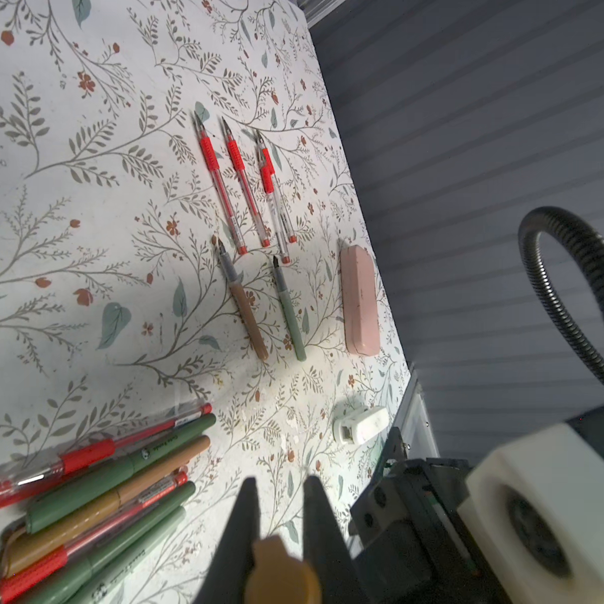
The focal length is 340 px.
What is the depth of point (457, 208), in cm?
64.8
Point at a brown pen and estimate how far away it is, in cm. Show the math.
Pixel: (235, 286)
Endpoints: (215, 237), (265, 360)
Apparent size = √((265 − 215)² + (360 − 237)²) = 133 px
Physical size ≈ 12.6 cm
Distance = focal length × physical size ÷ apparent size = 340 × 12.6 ÷ 133 = 32.2 cm
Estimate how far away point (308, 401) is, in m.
0.413
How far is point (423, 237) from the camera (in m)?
0.695
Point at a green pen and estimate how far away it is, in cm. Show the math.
Pixel: (279, 278)
Endpoints: (272, 258), (303, 361)
Apparent size = √((303 − 272)² + (361 − 258)²) = 108 px
Physical size ≈ 12.1 cm
Distance = focal length × physical size ÷ apparent size = 340 × 12.1 ÷ 108 = 38.1 cm
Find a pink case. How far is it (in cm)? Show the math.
Pixel: (360, 305)
Endpoints: (355, 245), (363, 355)
Apparent size = √((363 − 355)² + (355 − 245)²) = 110 px
Physical size ≈ 16.6 cm
Distance = focal length × physical size ÷ apparent size = 340 × 16.6 ÷ 110 = 51.3 cm
